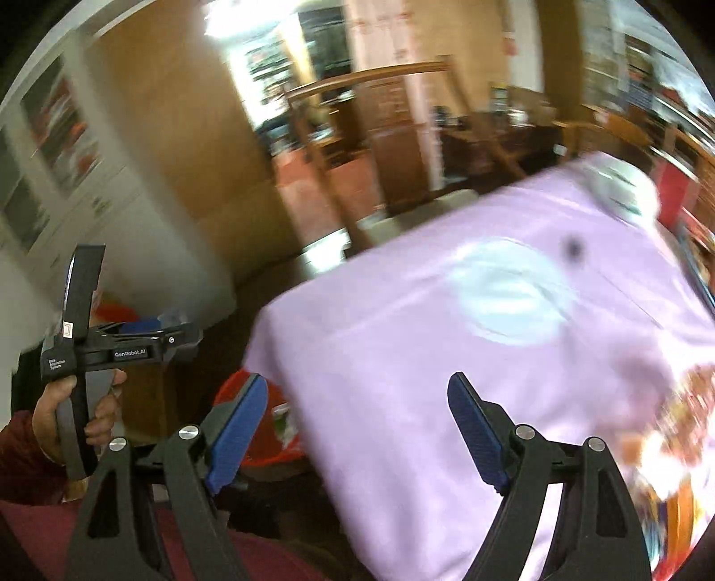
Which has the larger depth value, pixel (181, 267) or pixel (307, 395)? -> pixel (181, 267)
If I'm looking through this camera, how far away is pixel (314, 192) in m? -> about 2.62 m
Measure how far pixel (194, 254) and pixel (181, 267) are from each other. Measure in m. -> about 0.10 m
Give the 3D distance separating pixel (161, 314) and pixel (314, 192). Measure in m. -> about 1.95 m
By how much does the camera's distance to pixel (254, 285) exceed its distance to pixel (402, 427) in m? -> about 1.43 m
